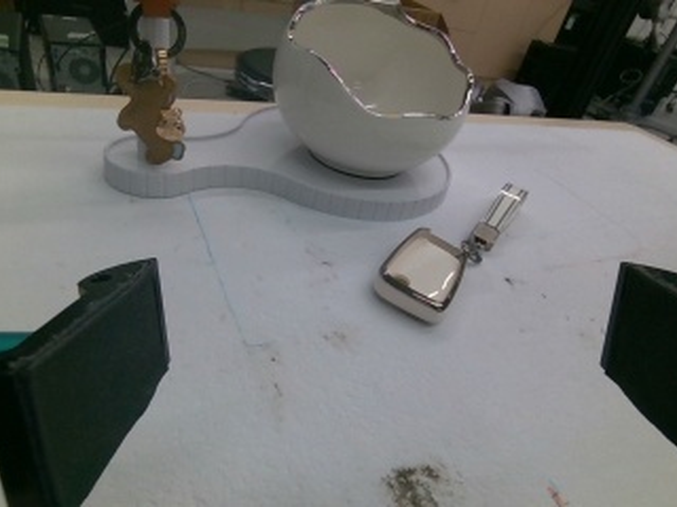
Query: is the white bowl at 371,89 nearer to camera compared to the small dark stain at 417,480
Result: No
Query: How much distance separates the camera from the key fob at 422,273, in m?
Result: Roughly 0.246 meters from the viewpoint.
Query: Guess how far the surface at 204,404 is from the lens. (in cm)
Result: Roughly 17.4 centimeters from the viewpoint.
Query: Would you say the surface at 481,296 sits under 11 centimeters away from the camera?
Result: No
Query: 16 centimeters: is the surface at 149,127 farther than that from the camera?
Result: Yes
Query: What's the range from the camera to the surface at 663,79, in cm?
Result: 347.9 centimeters, roughly.
